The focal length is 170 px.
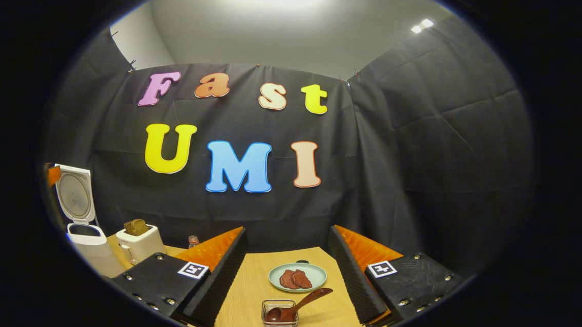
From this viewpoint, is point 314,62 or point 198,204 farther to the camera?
point 314,62

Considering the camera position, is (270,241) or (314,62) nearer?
(270,241)

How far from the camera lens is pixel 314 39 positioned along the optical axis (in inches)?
55.45

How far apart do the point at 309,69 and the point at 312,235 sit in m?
1.94

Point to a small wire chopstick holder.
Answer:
(280, 326)

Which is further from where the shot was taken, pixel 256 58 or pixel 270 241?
pixel 256 58

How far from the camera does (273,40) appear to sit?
1440 millimetres

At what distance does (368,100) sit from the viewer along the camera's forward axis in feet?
3.24

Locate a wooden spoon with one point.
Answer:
(298,305)

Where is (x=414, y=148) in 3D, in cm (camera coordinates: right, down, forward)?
(62.5, -8.2, 66.0)

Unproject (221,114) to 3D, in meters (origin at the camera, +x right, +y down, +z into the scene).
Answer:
(-0.388, -0.313, 0.832)

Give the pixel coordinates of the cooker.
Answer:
(90, 243)

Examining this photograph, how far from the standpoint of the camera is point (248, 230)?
2.458 ft

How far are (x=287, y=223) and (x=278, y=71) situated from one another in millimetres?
1137

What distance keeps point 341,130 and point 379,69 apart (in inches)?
25.01

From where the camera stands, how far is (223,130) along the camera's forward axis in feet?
2.69

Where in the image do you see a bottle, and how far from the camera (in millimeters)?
[193, 241], 357 millimeters

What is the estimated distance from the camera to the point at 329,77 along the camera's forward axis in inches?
45.63

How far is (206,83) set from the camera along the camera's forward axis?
83.0 cm

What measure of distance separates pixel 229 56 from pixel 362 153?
1997 mm

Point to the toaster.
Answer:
[139,241]

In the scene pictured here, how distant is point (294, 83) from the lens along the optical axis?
40.80 inches

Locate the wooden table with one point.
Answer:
(246, 300)
